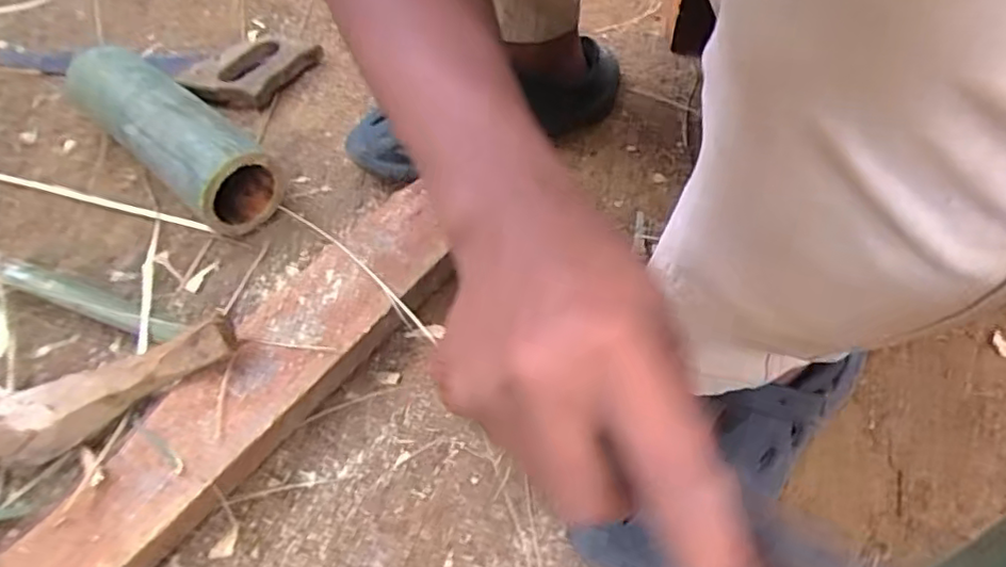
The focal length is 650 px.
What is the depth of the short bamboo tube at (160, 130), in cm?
63.4
